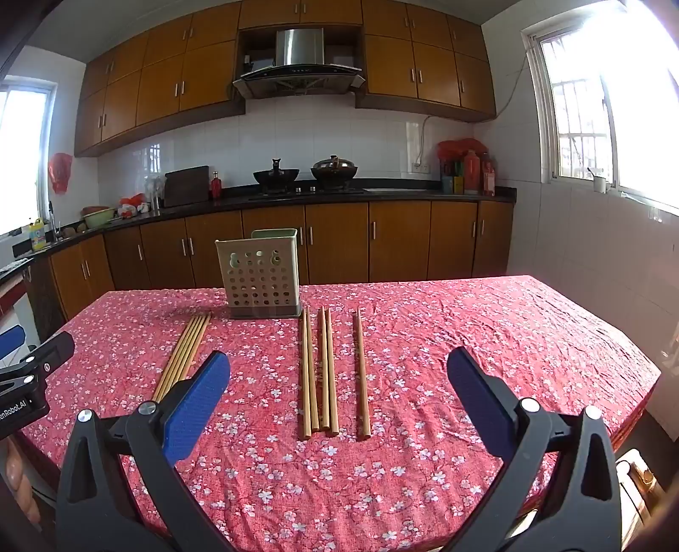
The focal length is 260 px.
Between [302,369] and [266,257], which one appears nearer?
[302,369]

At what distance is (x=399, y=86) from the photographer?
1.472 m

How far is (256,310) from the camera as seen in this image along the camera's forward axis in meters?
0.444

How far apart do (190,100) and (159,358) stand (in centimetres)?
183.6

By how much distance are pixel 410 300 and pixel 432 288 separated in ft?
0.277

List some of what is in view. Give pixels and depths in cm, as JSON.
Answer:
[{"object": "holder", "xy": [260, 278], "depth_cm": 42.2}, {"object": "single stick", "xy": [362, 374], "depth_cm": 30.5}]

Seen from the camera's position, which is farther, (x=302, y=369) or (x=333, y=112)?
(x=333, y=112)

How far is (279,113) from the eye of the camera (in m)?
1.767

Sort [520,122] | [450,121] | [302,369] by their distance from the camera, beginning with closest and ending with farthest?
[302,369]
[520,122]
[450,121]

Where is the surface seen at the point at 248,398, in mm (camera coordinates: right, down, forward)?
(-106, 143, 269)

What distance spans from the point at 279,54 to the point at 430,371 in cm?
205.4

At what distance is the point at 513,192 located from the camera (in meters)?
1.624

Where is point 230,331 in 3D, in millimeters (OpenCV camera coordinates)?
(-182, 93, 407)

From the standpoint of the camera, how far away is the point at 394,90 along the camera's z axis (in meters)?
1.481

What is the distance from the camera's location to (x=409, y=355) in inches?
13.52

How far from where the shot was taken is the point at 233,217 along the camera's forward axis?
4.786 ft

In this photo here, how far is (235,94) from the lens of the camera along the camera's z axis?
1.427 m

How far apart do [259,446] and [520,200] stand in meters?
2.130
